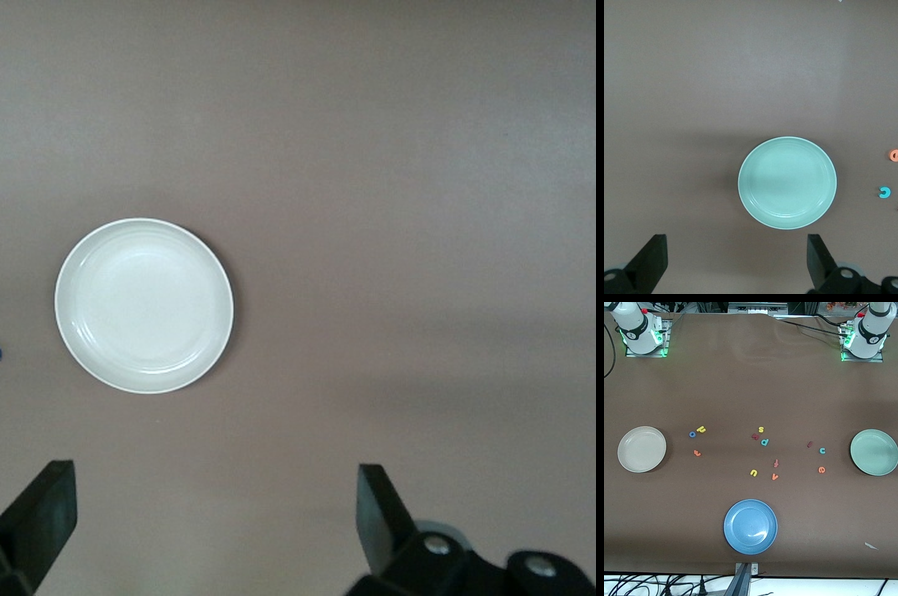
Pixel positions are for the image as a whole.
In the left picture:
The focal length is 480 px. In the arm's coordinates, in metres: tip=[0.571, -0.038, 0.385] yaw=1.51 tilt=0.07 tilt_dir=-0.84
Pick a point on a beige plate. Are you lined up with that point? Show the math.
Beige plate: pixel (145, 307)
Spot straight below the gripper: (257, 295)
Error right in the picture ≈ -0.128 m
Error up in the picture ≈ -0.013 m
Picture right, in the arm's axes = (cos(yaw), sin(yaw)) = (cos(1.51), sin(1.51)) = (0.061, 0.998)
Picture up, in the arm's axes = (-sin(yaw), cos(yaw)) = (-0.998, 0.061)
Move = error right × picture right + error up × picture up = -0.128 × (0.061, 0.998) + (-0.013) × (-0.998, 0.061) = (0.005, -0.129) m
Goal = tip + move = (0.571, -0.038) + (0.005, -0.129) = (0.576, -0.167) m
Distance to move = √(0.005² + (-0.129)²) = 0.129 m
Lined up (within 0.02 m)? 0.129 ≥ 0.02, so no
